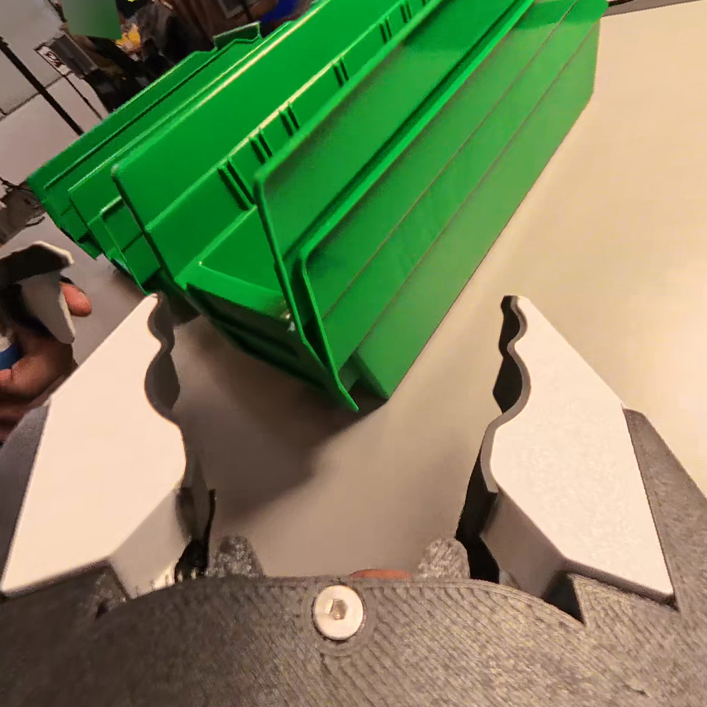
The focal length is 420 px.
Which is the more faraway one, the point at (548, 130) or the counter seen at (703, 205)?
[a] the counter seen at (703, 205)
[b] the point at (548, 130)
b
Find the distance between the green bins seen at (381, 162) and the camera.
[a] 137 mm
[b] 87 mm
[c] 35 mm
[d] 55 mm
a
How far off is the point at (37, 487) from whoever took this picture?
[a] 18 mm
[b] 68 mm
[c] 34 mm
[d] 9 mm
b
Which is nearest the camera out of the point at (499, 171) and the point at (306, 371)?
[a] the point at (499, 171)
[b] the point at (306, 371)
b
